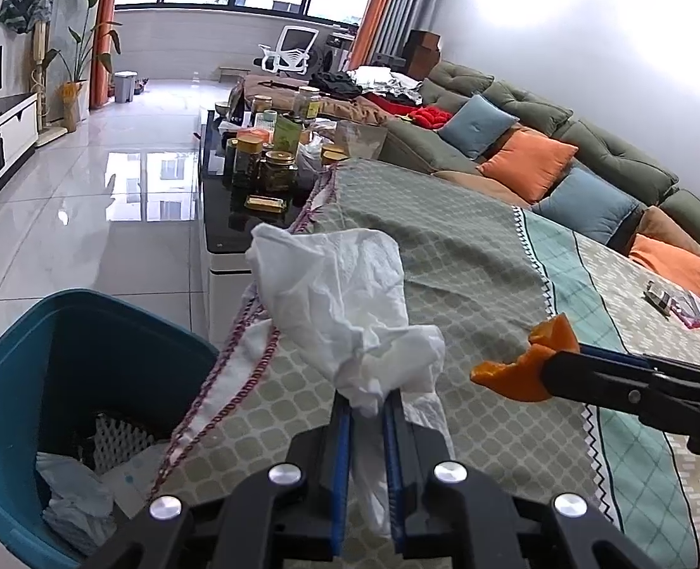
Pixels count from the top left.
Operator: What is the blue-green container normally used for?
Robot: Holding trash
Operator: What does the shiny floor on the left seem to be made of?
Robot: It seems to be made of glossy tiles.
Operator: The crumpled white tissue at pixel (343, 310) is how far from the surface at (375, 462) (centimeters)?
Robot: About 4.8 cm apart.
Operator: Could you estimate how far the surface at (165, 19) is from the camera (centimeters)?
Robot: Maybe 318.8 cm.
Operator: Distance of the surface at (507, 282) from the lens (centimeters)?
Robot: Close to 31.1 cm.
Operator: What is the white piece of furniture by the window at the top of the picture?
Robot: An office chair
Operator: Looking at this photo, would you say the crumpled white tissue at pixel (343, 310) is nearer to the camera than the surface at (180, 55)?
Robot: Yes.
